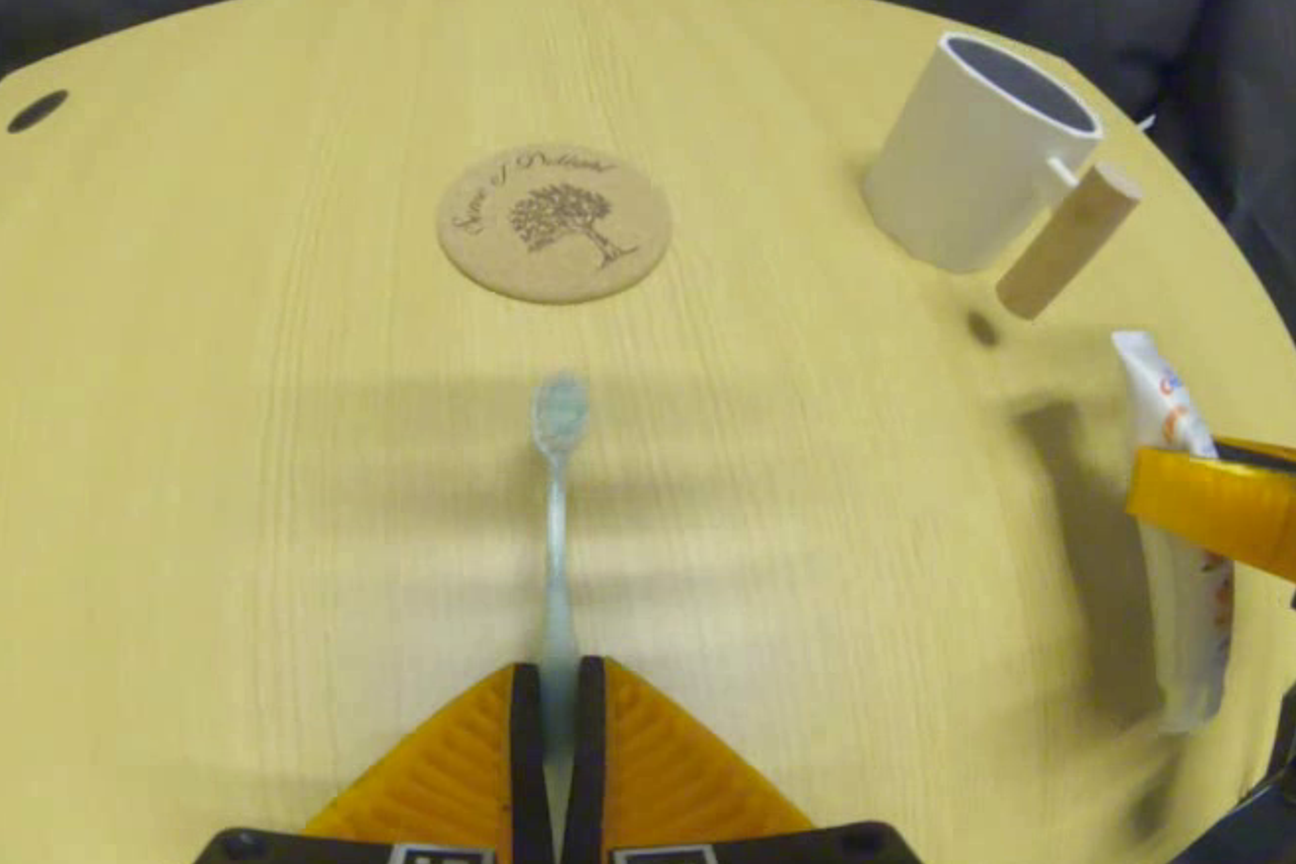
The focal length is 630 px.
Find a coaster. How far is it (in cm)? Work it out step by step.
Position in the image: (553, 221)
Opposite edges: (438, 223), (669, 223)
Apparent size = 669 - 438 = 231 px
Actual size ≈ 9.8 cm
Distance = focal length · actual size / apparent size = 630 · 9.8 / 231 = 26.7 cm
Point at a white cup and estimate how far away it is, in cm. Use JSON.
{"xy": [993, 143], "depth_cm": 18.8}
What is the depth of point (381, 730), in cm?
16.2
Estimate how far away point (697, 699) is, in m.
0.170
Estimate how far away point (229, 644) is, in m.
0.171
